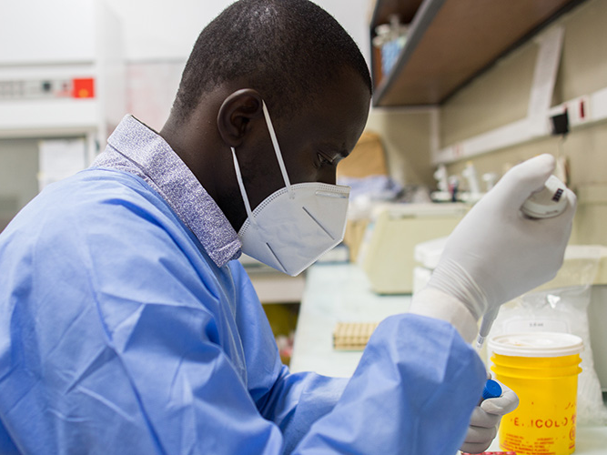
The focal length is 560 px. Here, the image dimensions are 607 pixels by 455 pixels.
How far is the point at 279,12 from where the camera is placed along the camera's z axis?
749 millimetres

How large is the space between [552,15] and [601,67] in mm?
333

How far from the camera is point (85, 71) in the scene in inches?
107

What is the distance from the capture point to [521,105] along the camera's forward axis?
6.28 ft

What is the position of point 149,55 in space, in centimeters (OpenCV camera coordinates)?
(-92, -103, 334)

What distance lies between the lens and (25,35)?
8.77 ft

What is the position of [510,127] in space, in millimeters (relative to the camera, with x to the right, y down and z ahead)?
(712, -342, 1923)

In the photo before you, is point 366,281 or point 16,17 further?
point 16,17

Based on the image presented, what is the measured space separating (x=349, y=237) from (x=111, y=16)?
5.45 ft

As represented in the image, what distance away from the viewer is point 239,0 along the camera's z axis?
31.5 inches

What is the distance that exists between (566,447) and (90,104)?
8.19 ft

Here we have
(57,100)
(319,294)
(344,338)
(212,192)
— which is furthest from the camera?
(57,100)

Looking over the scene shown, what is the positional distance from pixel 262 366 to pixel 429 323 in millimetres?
408

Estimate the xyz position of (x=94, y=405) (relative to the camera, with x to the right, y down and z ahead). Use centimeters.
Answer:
(-19, 16, 50)

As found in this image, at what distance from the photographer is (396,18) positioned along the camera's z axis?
281 cm

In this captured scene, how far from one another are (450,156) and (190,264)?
244 cm

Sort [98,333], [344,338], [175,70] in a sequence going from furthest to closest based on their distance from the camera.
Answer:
[175,70], [344,338], [98,333]

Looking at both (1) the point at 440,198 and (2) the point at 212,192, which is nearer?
(2) the point at 212,192

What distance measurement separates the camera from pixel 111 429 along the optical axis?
1.63 feet

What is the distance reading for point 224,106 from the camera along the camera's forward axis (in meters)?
0.71

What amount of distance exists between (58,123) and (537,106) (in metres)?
2.11

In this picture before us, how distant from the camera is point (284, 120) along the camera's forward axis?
2.41ft

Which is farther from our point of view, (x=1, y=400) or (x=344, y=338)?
(x=344, y=338)
